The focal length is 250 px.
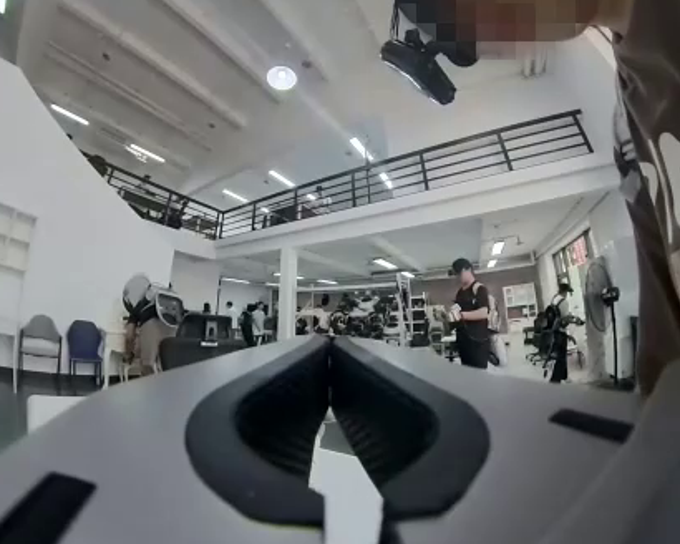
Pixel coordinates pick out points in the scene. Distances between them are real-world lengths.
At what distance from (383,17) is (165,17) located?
3975 millimetres

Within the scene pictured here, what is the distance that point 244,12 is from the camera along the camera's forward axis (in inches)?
106.61

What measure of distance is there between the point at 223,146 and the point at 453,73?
5505 millimetres

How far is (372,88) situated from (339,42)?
1106mm

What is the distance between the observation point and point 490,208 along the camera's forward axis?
280.1 centimetres

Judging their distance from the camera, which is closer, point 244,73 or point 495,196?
point 495,196

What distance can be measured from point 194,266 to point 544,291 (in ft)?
27.711

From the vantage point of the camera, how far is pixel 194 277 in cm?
516.2

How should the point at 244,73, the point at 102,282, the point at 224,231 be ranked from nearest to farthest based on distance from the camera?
1. the point at 102,282
2. the point at 244,73
3. the point at 224,231

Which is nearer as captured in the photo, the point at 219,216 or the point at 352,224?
the point at 352,224

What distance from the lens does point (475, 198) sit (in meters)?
2.850

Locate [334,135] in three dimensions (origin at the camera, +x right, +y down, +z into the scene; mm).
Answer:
(-100, -2925, 4831)

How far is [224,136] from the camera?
207.99 inches

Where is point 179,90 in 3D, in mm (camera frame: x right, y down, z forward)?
(-3554, -3851, 3922)

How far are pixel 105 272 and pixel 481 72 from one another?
6588 mm

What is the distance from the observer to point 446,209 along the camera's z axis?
3040mm

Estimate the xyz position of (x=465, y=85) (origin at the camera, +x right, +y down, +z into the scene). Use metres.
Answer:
(2.374, -3.261, 3.494)

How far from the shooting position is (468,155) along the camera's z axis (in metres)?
3.287

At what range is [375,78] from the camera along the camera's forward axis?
387.3cm

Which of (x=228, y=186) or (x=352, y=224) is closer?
(x=352, y=224)

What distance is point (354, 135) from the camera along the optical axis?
471.4 cm

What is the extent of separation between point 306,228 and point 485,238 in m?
3.284

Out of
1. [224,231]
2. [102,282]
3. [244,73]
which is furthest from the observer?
[224,231]
